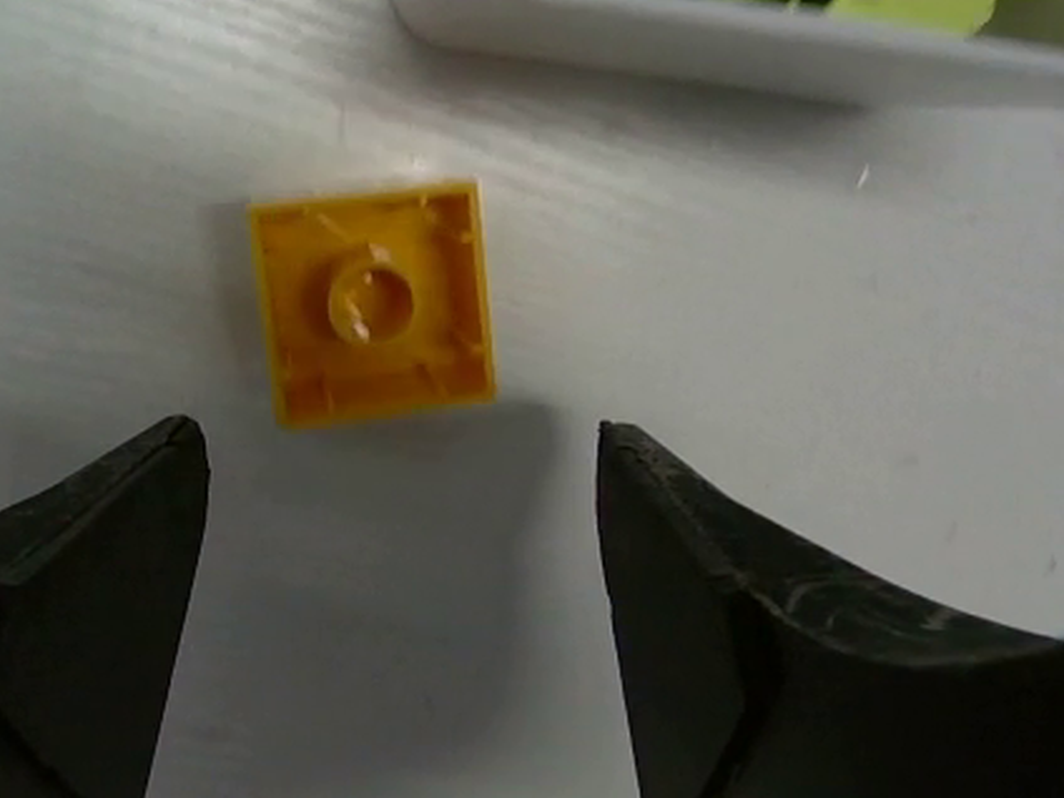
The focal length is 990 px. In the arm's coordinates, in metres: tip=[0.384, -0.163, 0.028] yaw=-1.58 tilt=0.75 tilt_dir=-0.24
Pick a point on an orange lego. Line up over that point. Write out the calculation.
Orange lego: pixel (372, 302)
Going straight down, the gripper lands at: (382, 419)
Gap right in the picture ~ -0.004 m
Gap up in the picture ~ 0.023 m
Picture right, in the arm's axes = (cos(yaw), sin(yaw)) = (cos(-1.58), sin(-1.58)) = (-0.009, -1.000)
Picture up, in the arm's axes = (-sin(yaw), cos(yaw)) = (1.000, -0.009)
Move = gap right * picture right + gap up * picture up = -0.004 * (-0.009, -1.000) + 0.023 * (1.000, -0.009) = (0.023, 0.004) m
Goal = tip + move = (0.384, -0.163) + (0.023, 0.004) = (0.407, -0.159) m
Distance to move = sqrt(0.023**2 + 0.004**2) = 0.023 m
Already lined up (within 0.02 m)? 0.023 >= 0.02, so no
